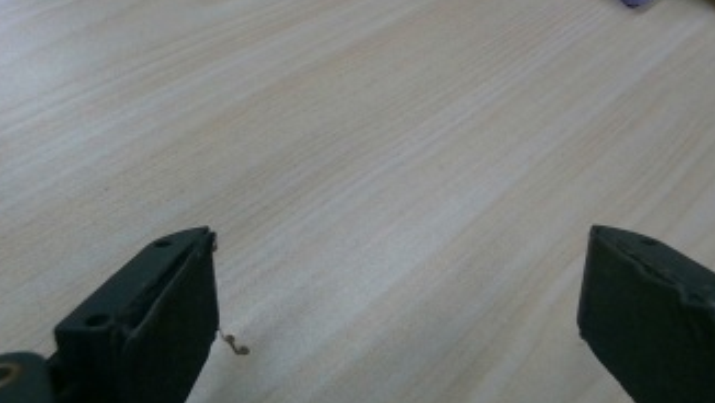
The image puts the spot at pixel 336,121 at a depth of 15.8 cm.
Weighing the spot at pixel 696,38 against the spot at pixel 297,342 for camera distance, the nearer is the spot at pixel 297,342.
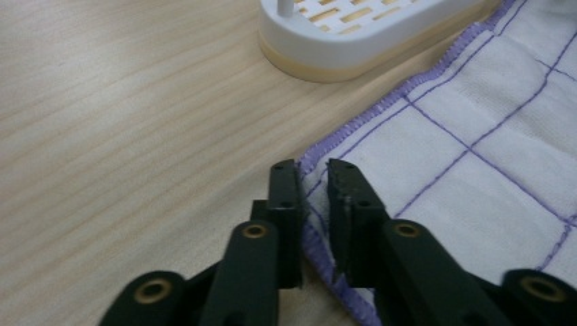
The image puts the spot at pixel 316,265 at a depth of 8.6 cm.
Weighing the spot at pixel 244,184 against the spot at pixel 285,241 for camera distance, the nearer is the spot at pixel 285,241.
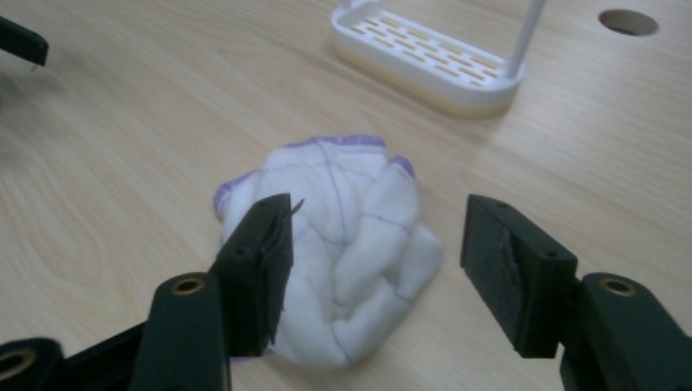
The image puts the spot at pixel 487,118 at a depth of 25.5 cm.
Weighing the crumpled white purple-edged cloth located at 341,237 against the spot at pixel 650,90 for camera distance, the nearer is the crumpled white purple-edged cloth located at 341,237.
